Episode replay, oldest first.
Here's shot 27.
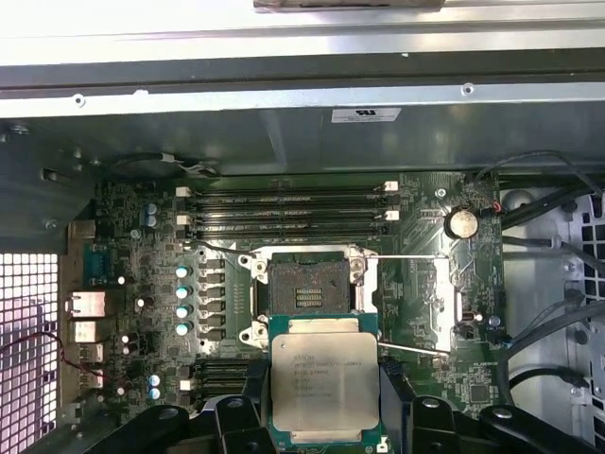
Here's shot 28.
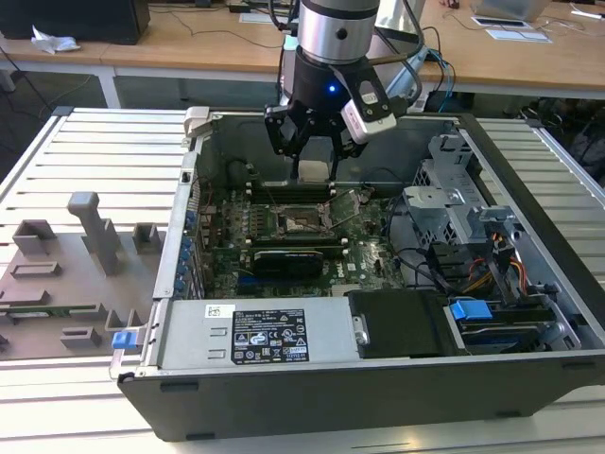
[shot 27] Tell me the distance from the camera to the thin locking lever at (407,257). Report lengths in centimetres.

27.5 cm.

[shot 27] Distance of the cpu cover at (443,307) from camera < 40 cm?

Yes.

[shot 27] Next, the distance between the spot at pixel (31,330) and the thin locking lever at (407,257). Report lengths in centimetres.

24.6 cm.

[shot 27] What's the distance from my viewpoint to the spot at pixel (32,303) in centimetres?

22.0 cm.

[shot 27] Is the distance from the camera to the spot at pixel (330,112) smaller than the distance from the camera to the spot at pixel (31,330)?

Yes.

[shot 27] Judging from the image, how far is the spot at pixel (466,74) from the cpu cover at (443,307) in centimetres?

14.7 cm.

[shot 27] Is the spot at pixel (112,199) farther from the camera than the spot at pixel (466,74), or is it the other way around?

The spot at pixel (112,199).

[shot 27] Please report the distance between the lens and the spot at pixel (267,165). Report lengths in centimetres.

25.5 cm.

